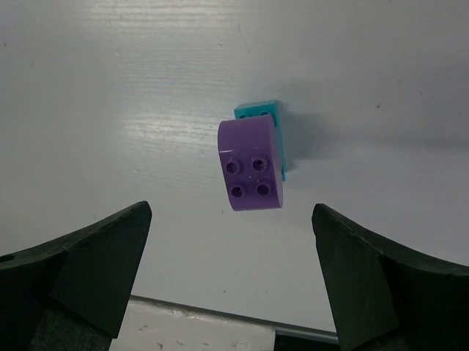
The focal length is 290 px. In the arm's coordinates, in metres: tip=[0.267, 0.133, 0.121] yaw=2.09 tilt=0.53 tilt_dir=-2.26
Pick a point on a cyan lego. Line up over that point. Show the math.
Cyan lego: at (267, 107)
Where the gripper would land: (241, 187)
Error right in the picture ≈ 0.006 m
Error up in the picture ≈ 0.039 m
Picture right, in the arm's axes = (cos(yaw), sin(yaw)) = (cos(2.09), sin(2.09)) = (-0.496, 0.868)
Picture up, in the arm's axes = (-sin(yaw), cos(yaw)) = (-0.868, -0.496)
Move = error right × picture right + error up × picture up = 0.006 × (-0.496, 0.868) + 0.039 × (-0.868, -0.496) = (-0.037, -0.014) m
New position = tip + move = (0.267, 0.133) + (-0.037, -0.014) = (0.230, 0.119) m
Length of the move = √((-0.037)² + (-0.014)²) = 0.040 m
Already lined up (within 0.02 m)? 0.040 ≥ 0.02, so no
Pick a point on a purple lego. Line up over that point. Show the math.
Purple lego: at (248, 150)
Where the gripper would land: (241, 187)
Error right in the picture ≈ 0.003 m
Error up in the picture ≈ 0.024 m
Picture right, in the arm's axes = (cos(yaw), sin(yaw)) = (cos(2.09), sin(2.09)) = (-0.496, 0.868)
Picture up, in the arm's axes = (-sin(yaw), cos(yaw)) = (-0.868, -0.496)
Move = error right × picture right + error up × picture up = 0.003 × (-0.496, 0.868) + 0.024 × (-0.868, -0.496) = (-0.022, -0.009) m
New position = tip + move = (0.267, 0.133) + (-0.022, -0.009) = (0.245, 0.124) m
Length of the move = √((-0.022)² + (-0.009)²) = 0.024 m
Already lined up (within 0.02 m)? 0.024 ≥ 0.02, so no
